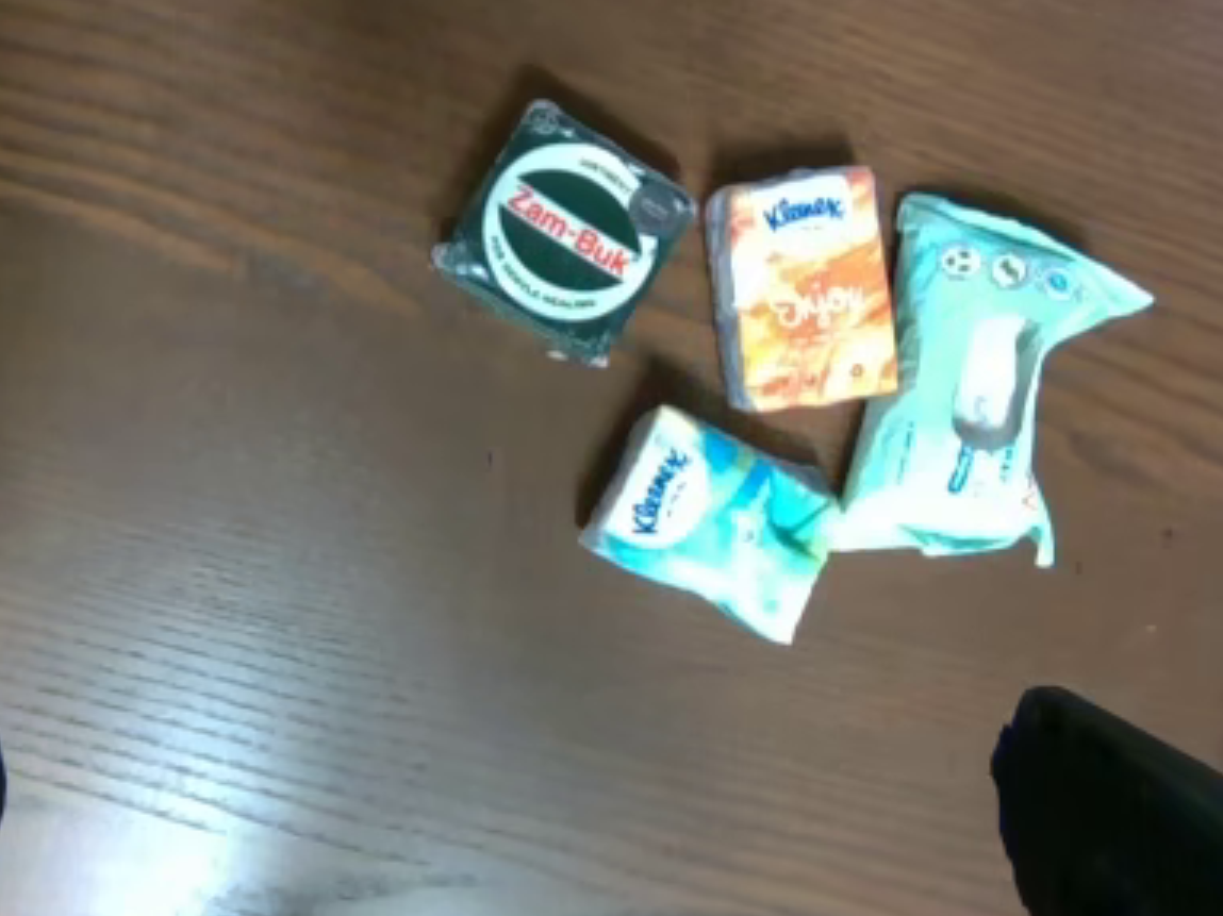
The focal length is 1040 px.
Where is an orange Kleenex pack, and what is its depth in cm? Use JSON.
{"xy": [796, 250], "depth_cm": 32.8}
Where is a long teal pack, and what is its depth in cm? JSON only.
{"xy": [1004, 292], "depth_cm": 33.5}
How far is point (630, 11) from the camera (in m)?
0.35
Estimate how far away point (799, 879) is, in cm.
36.3
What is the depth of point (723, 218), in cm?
33.1
